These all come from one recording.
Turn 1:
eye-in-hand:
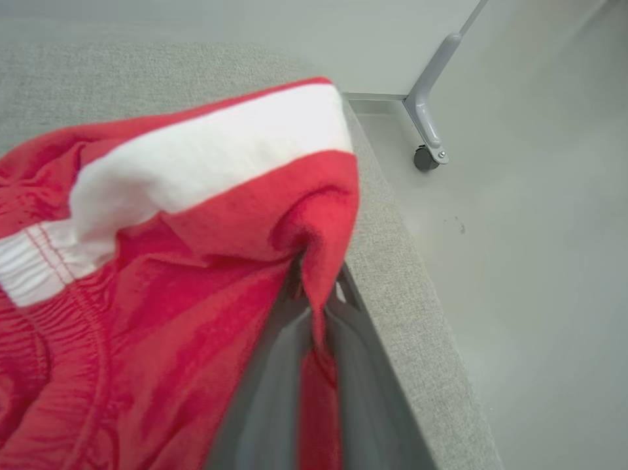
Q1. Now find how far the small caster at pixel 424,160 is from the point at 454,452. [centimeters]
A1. approx 73.2 cm

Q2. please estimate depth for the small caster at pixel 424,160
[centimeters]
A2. Around 80.1 cm.

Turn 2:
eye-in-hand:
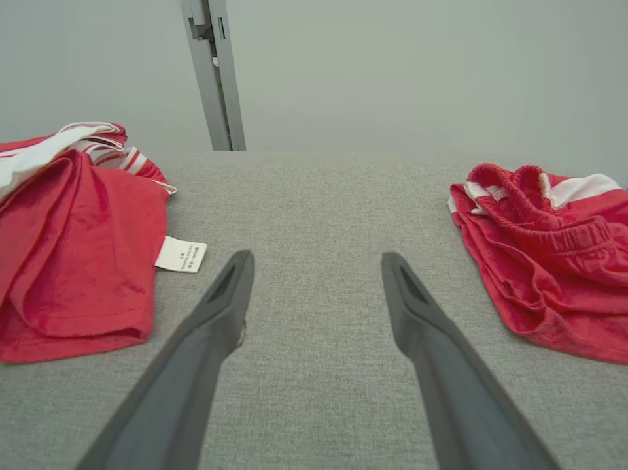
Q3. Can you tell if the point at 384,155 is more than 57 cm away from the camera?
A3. no

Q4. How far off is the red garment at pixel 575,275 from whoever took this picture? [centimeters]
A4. Estimated at 20.1 cm.

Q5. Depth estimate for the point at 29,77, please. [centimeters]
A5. Around 63.9 cm.

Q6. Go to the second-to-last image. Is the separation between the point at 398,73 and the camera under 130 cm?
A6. yes

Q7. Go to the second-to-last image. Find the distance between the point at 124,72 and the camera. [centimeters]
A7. About 20.7 cm.

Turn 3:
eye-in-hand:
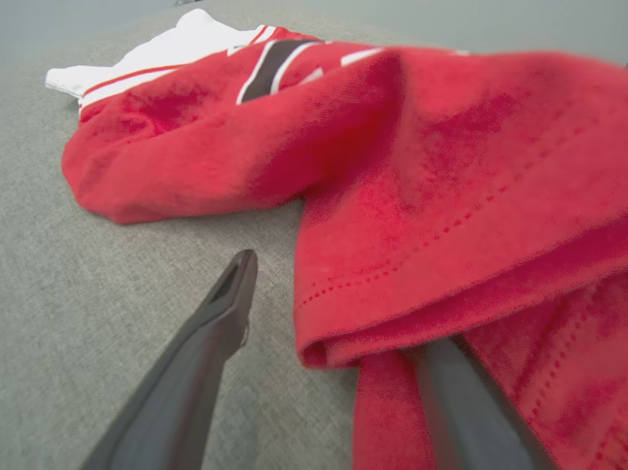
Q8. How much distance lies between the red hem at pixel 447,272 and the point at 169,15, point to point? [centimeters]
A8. It comes to 43.3 cm.

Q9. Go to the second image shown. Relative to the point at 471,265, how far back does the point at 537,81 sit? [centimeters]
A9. It's 39.6 cm deeper.

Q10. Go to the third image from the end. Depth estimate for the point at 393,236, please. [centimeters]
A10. About 21.7 cm from the camera.

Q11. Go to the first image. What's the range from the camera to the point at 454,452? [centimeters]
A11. About 16.2 cm from the camera.

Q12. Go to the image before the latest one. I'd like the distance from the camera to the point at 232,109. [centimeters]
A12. Maybe 68.4 cm.

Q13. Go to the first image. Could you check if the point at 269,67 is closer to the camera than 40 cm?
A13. yes

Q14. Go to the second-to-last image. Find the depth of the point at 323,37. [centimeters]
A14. About 59.7 cm from the camera.

